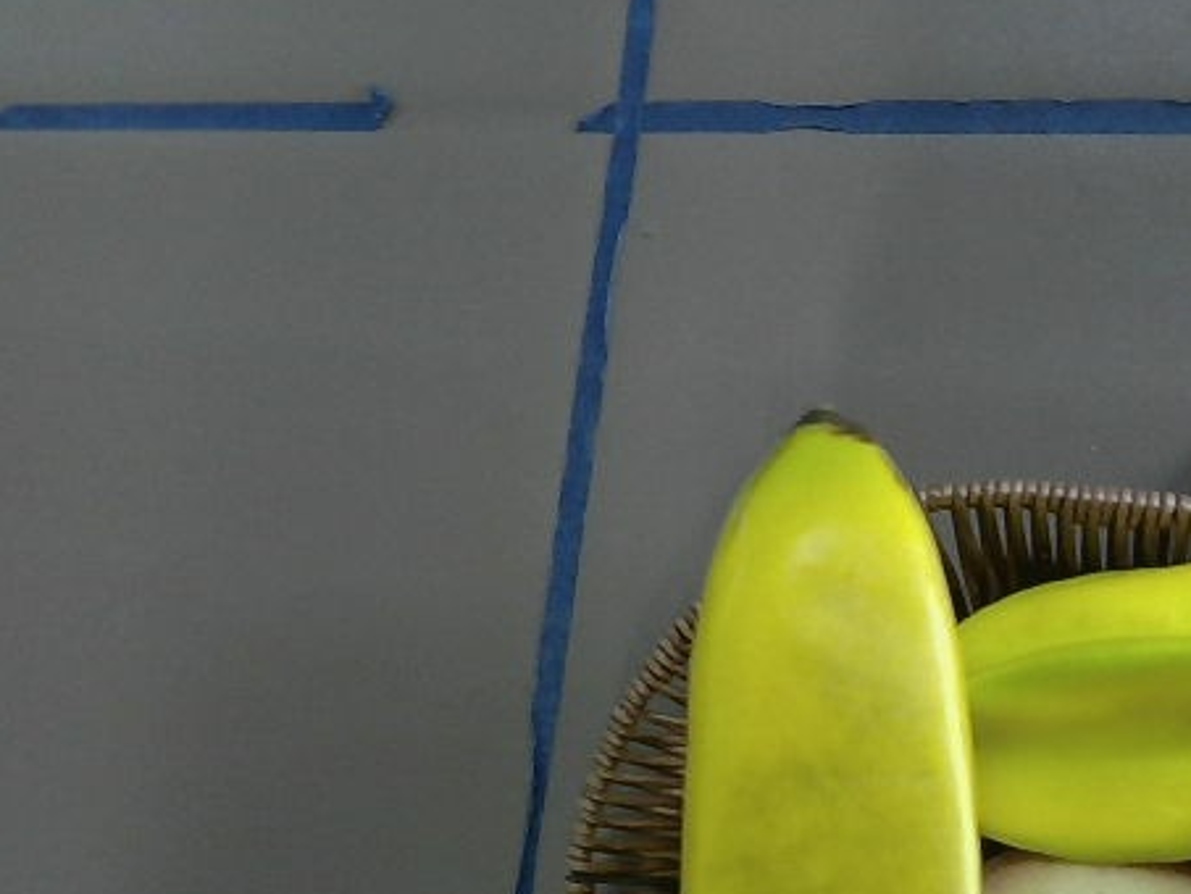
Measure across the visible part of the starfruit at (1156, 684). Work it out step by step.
Physical span ≈ 6.6 cm
Edge pixels: (1144, 571), (1175, 861)
Span in pixels = √((1175 - 1144)² + (861 - 571)²) = 292 px
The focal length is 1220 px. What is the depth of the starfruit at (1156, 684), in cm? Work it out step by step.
Distance from the camera = focal length · physical span / span in pixels = 1220 · 6.6 / 292 = 27.6 cm
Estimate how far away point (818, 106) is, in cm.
37.1
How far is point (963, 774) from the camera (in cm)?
14.2
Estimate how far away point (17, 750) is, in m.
0.444
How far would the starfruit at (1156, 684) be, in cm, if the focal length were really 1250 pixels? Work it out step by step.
Distance from the camera = focal length · physical span / span in pixels = 1250 · 6.6 / 292 = 28.3 cm
